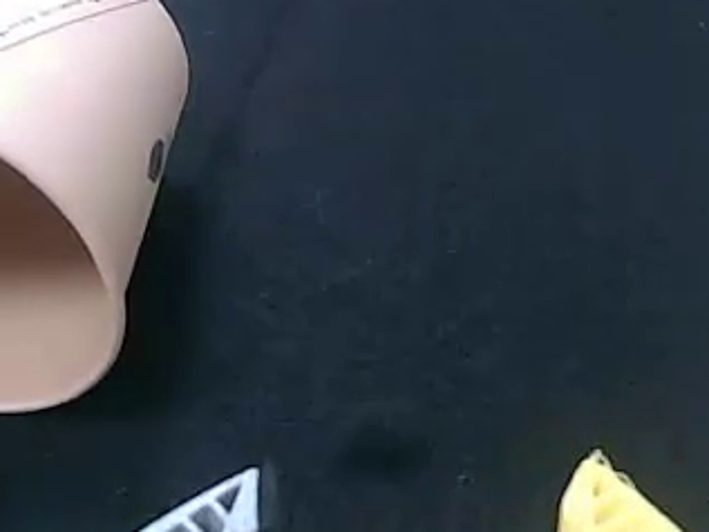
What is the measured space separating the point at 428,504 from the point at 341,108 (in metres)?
0.125

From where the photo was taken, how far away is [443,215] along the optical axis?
27.0 centimetres

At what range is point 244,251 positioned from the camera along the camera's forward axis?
248mm

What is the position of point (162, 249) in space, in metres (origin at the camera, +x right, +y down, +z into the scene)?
(-0.046, -0.004, 0.244)

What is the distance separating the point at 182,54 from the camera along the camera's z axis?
0.778ft

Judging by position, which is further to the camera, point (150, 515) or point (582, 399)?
point (582, 399)

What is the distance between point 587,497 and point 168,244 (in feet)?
0.459

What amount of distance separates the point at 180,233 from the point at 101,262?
0.241 feet

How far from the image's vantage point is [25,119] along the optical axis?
0.564ft

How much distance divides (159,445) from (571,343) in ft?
0.339

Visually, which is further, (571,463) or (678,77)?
(678,77)

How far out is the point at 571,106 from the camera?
31.1cm

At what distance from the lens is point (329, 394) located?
226mm

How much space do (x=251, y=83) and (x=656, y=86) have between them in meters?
0.130

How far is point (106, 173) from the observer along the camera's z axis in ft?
0.609

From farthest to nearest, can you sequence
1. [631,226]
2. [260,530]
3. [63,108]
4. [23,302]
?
[631,226]
[23,302]
[63,108]
[260,530]

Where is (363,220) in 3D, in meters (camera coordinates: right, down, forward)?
(0.002, -0.012, 0.263)

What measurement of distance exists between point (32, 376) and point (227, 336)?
4.5 centimetres

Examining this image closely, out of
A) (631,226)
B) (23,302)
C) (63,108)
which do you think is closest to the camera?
(63,108)

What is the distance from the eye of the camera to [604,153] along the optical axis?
0.983 ft

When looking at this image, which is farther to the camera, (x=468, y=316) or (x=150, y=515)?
(x=468, y=316)

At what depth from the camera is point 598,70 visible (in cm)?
32.6

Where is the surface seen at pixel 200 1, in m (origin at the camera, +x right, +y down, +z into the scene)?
(-0.047, -0.080, 0.310)
